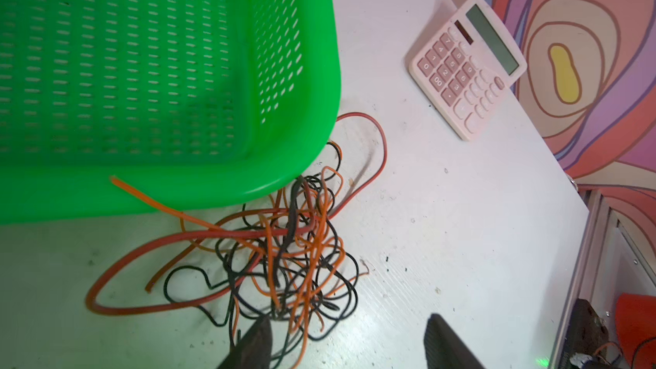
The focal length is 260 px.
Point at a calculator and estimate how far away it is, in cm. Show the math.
Pixel: (464, 69)
Edge pixels: (436, 32), (502, 98)
Size in the image = sqrt((502 - 436)^2 + (98 - 32)^2) = 93 px
Physical size: about 11.9 cm
Distance = focal length * physical size / size in the image = 260 * 11.9 / 93 = 33.3 cm
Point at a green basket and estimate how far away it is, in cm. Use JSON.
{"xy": [157, 69], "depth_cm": 18.7}
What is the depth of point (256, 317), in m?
0.186
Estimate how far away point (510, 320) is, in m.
0.301
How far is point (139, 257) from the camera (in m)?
0.165
